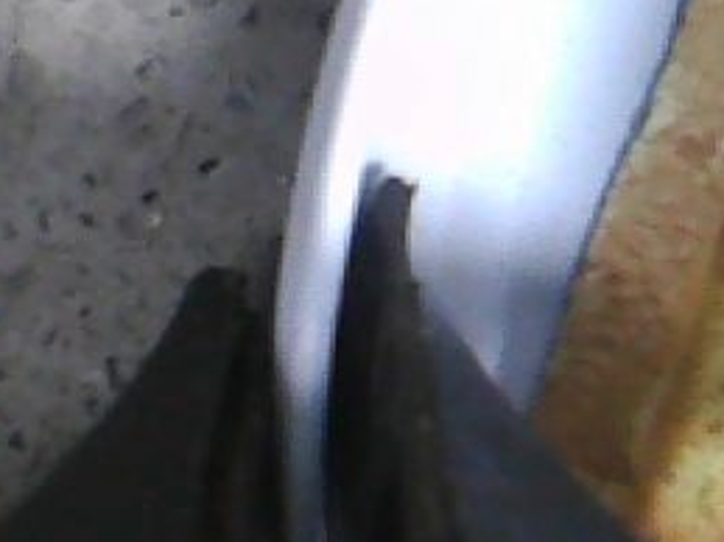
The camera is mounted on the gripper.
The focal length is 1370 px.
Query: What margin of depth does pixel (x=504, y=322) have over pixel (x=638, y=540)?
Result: around 64 millimetres
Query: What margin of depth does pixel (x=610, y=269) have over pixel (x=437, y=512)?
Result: around 57 millimetres
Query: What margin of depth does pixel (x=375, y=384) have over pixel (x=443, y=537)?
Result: around 22 millimetres
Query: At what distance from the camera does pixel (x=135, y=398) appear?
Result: around 98 millimetres
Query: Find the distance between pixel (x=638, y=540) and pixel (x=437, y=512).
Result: around 12 millimetres
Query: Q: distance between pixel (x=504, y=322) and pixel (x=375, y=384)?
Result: around 45 millimetres
